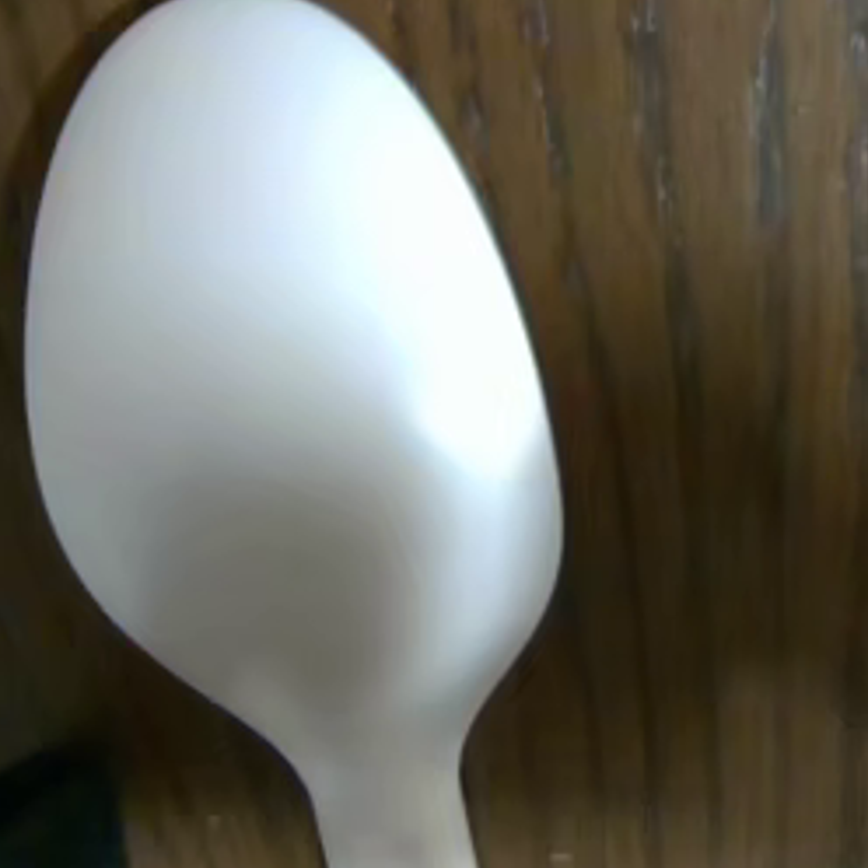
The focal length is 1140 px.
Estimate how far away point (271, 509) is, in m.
0.08
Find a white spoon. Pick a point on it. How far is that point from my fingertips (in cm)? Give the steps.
Where the fingertips would meet: pixel (589, 850), depth ≈ 9.5 cm
White spoon: pixel (288, 414), depth ≈ 7.7 cm
Ahead = object depth − fingertip depth = 7.7 − 9.5 = -1.8 cm
Right of the fingertips ≈ -2.0 cm
Down from the fingertips ≈ -3.6 cm
Total distance = √(ahead² + right² + down²) = √((-1.8)² + (-2.0)² + (-3.6)²) = 4.5 cm
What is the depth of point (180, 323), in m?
0.07
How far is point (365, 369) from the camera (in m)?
0.07
